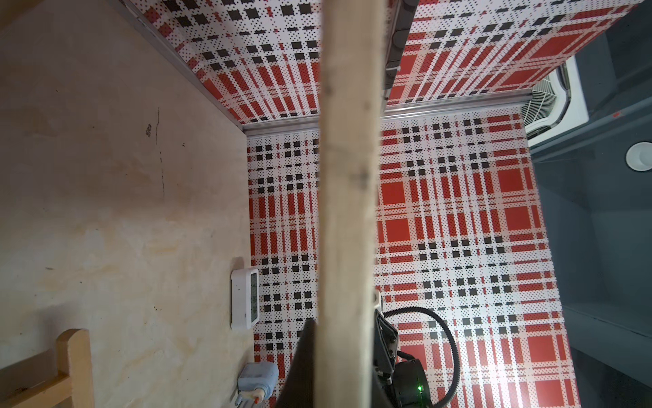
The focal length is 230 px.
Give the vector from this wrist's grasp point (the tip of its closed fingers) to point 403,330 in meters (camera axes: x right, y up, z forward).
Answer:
(0.225, -0.317, 0.602)

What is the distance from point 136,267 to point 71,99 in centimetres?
21.1

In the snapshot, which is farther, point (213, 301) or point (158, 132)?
point (213, 301)

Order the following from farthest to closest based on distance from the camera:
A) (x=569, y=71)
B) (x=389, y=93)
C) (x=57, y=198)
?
(x=569, y=71) > (x=389, y=93) > (x=57, y=198)

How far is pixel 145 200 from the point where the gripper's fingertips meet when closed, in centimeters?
39.0

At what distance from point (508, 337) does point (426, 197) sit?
44.6 cm

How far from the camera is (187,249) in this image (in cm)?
43.6

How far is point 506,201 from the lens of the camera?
28.49 inches

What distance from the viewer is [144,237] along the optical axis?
1.144 ft

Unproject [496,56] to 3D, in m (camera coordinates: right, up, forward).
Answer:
(0.417, 0.339, 0.572)

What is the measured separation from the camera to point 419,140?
0.769m

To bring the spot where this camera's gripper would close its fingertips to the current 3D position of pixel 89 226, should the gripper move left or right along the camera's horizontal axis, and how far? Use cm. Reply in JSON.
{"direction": "left", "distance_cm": 28.8}

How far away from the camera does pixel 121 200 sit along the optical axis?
317 mm

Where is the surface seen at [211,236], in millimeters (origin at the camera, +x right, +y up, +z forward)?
(-268, -73, 518)

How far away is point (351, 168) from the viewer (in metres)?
0.049

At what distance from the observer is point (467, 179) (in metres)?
0.741

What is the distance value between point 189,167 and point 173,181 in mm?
58

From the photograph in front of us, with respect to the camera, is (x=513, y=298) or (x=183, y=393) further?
(x=513, y=298)

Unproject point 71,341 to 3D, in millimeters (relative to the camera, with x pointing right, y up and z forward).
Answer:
(-249, -126, 221)

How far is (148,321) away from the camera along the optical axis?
342mm

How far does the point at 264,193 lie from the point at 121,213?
479mm

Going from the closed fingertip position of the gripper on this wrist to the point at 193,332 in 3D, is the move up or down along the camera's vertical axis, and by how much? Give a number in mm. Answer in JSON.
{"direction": "down", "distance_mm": 182}

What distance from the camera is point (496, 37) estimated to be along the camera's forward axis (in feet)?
1.672

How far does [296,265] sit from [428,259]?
41.8 centimetres

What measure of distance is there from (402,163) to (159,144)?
65.1 cm

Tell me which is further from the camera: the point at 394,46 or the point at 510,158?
the point at 510,158

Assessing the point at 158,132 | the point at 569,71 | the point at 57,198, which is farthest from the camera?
the point at 569,71
